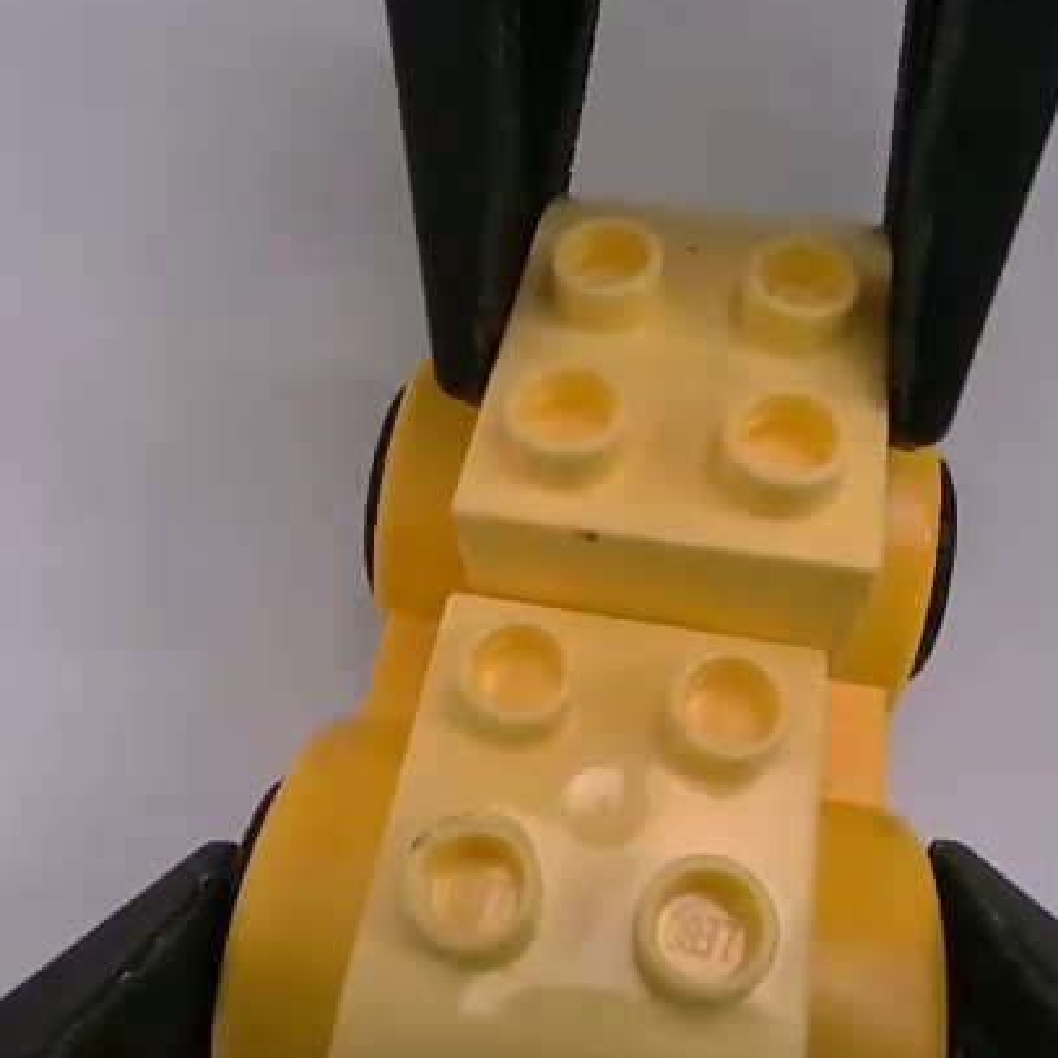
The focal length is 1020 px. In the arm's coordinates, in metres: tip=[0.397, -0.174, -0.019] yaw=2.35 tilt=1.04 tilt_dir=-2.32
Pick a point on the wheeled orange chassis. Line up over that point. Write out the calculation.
Wheeled orange chassis: at (321, 968)
Where the gripper would land: (568, 903)
Offset right in the picture ~ -0.017 m
Offset up in the picture ~ -0.009 m
Picture right, in the arm's axes = (cos(yaw), sin(yaw)) = (cos(2.35), sin(2.35)) = (-0.703, 0.711)
Picture up, in the arm's axes = (-sin(yaw), cos(yaw)) = (-0.711, -0.703)
Move = offset right * picture right + offset up * picture up = -0.017 * (-0.703, 0.711) + (-0.009) * (-0.711, -0.703) = (0.018, -0.006) m
New position = tip + move = (0.397, -0.174) + (0.018, -0.006) = (0.415, -0.180) m
Length of the move = sqrt(0.018**2 + (-0.006)**2) = 0.019 m
Already lined up (within 0.02 m)? 0.019 < 0.02, so yes
